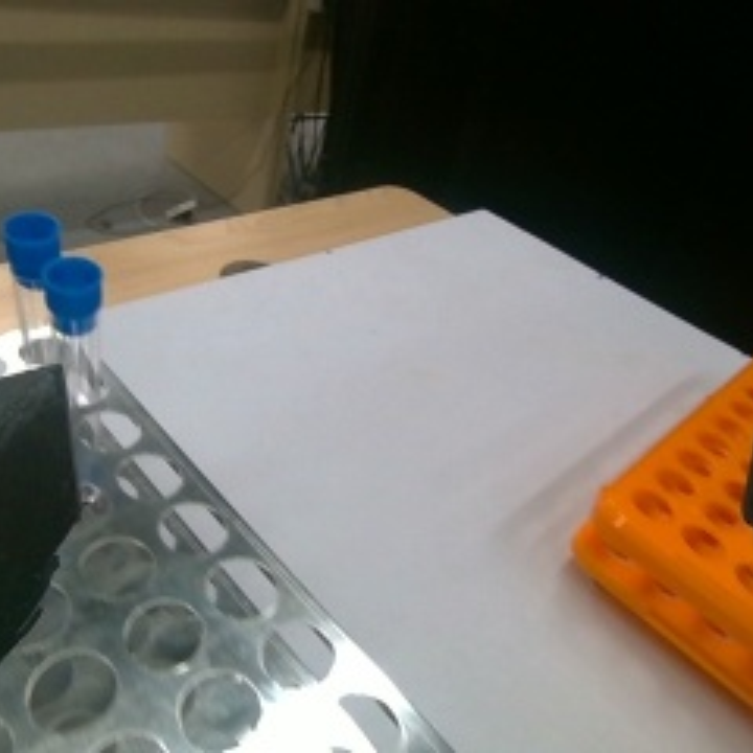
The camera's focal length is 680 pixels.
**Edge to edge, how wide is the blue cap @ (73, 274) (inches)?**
0.6 inches

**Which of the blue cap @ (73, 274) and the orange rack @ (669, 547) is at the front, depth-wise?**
the blue cap

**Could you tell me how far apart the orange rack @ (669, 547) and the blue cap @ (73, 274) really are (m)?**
0.232 meters

